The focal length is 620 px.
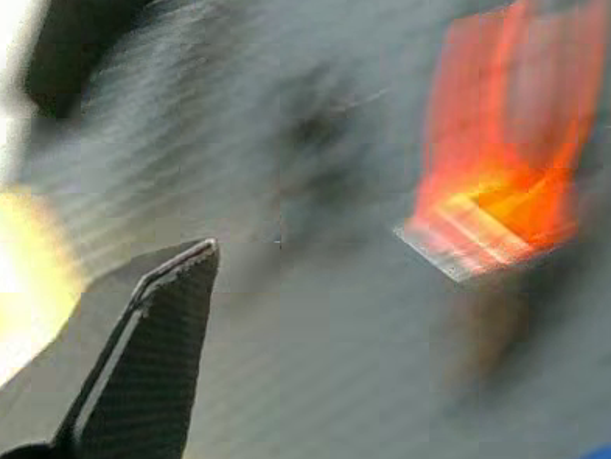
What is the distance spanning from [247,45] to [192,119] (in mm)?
68

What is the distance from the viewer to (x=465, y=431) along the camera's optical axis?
0.26m

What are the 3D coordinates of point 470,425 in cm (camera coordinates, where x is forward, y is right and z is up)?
(26.1, 7.2, -8.5)

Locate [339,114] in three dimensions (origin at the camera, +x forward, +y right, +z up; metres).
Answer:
(0.311, 0.018, 0.059)

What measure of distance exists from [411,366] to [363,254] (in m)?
0.06

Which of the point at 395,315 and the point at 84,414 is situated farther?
the point at 395,315

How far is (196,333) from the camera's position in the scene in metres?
0.10

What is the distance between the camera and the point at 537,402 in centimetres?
23.7

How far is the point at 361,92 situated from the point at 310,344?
13.8cm

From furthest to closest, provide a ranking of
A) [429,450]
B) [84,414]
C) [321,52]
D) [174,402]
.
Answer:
[321,52], [429,450], [174,402], [84,414]

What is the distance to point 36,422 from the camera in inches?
2.45

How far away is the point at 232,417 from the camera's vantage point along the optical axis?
0.39 metres

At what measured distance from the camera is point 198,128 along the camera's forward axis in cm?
41.4

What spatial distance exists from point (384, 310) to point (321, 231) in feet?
0.19

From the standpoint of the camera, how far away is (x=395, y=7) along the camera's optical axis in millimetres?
297

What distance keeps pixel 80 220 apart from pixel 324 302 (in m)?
0.30

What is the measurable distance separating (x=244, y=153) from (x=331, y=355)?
0.13m

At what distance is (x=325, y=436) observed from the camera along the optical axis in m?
0.33

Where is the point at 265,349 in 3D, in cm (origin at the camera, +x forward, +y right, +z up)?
(36.6, -2.3, -7.0)

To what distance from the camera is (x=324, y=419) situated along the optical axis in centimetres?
33.0

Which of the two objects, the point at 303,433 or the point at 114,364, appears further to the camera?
the point at 303,433

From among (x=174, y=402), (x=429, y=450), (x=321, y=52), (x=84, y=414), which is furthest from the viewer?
(x=321, y=52)

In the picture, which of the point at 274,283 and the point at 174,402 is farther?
the point at 274,283
